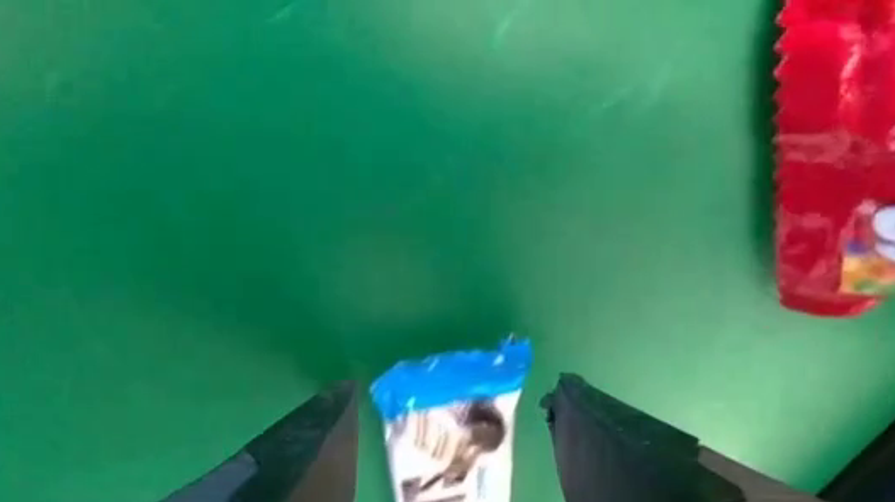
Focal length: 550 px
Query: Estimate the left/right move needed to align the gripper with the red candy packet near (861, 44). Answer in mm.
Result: right 59
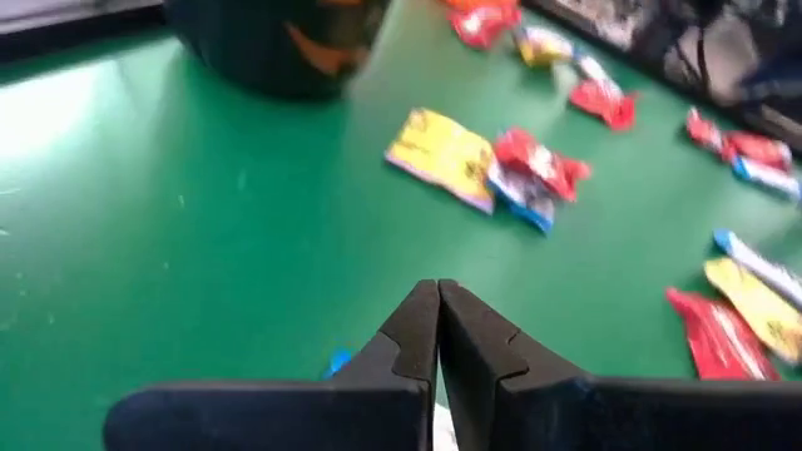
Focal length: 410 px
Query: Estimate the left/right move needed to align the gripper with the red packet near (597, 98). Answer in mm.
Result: right 206
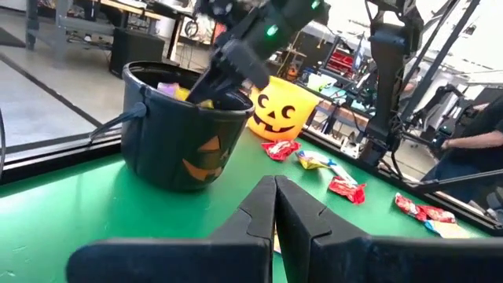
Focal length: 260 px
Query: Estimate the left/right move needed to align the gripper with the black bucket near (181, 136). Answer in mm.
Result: left 91
